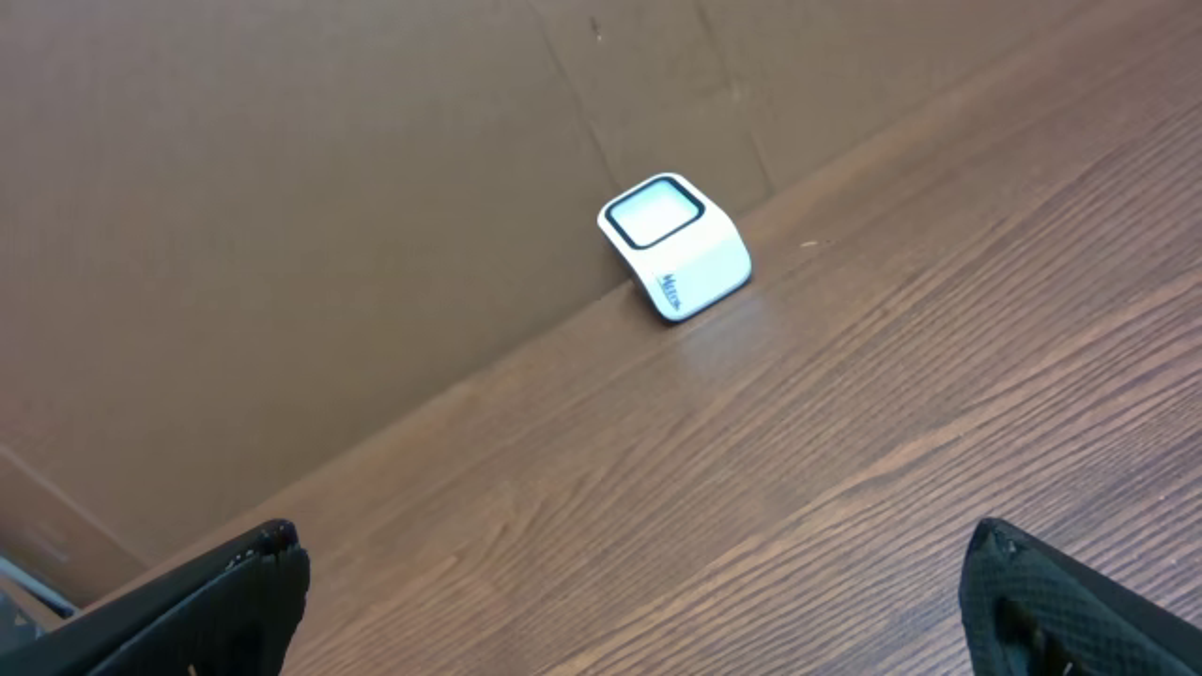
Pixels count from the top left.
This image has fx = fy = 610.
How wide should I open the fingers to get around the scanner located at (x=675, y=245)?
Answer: 9.0cm
